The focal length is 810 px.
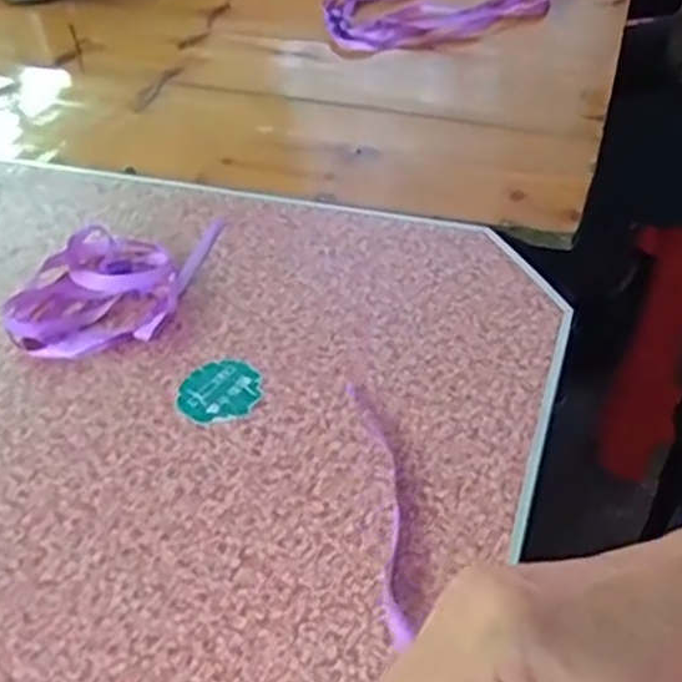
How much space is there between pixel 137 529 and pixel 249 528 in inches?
2.12

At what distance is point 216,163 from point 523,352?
1.003ft

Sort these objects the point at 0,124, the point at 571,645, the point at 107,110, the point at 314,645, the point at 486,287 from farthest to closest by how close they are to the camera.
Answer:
the point at 0,124 → the point at 107,110 → the point at 486,287 → the point at 314,645 → the point at 571,645

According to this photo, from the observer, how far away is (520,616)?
0.242m

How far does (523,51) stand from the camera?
715 mm

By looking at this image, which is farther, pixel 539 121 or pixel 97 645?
pixel 539 121

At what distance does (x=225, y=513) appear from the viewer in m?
0.416

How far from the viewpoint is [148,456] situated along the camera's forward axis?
44.6cm

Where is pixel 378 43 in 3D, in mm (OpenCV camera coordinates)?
(35, -282, 752)

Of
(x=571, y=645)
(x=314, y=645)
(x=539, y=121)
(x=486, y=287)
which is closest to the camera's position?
(x=571, y=645)

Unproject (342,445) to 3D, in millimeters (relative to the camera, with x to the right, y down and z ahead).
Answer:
(2, 54, 436)

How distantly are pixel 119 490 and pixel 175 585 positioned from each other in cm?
6.5

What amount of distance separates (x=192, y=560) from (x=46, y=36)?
2.244ft

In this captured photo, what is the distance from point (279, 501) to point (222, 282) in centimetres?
17.6

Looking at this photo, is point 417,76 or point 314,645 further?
point 417,76

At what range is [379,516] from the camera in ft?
1.318

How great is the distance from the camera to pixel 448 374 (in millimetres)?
460

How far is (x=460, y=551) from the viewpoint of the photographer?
1.261 ft

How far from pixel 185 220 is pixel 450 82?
10.28 inches

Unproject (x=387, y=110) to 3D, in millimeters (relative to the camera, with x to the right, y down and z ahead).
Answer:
(38, -192, 662)

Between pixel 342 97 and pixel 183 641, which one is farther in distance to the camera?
pixel 342 97

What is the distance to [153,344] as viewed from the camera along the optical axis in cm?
50.3

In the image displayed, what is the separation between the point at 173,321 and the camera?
1.693 feet
